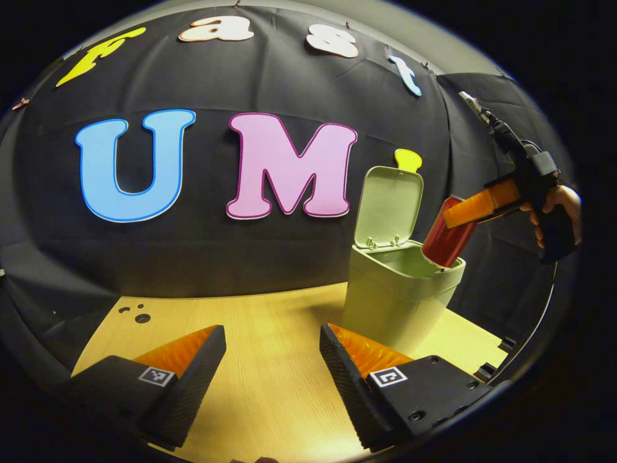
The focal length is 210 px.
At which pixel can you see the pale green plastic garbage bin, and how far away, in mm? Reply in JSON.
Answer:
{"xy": [395, 298], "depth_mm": 309}

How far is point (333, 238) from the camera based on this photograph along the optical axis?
2.130 ft

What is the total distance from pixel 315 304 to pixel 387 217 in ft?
1.291

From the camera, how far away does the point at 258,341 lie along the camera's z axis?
446 millimetres

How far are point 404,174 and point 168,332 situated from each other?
76.5 cm

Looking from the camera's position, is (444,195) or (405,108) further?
(444,195)

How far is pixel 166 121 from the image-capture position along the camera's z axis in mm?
318

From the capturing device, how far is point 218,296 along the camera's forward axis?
57.3cm

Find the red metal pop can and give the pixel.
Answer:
(443,244)

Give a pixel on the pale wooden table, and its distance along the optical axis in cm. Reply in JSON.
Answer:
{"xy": [258, 361], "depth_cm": 37.7}

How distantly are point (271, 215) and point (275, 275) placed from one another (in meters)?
0.223

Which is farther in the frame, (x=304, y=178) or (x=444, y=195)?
(x=444, y=195)

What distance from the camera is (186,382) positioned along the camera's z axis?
0.178 feet

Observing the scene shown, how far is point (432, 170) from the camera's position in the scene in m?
0.783

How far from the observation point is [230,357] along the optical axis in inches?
14.56

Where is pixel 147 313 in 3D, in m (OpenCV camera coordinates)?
(-0.489, 0.295, 0.445)

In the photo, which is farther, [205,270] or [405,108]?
[405,108]

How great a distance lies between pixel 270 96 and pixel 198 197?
0.352 meters

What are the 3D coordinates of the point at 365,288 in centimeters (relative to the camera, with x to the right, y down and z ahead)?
(11.9, 12.8, 39.2)

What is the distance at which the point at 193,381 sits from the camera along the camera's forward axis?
61mm
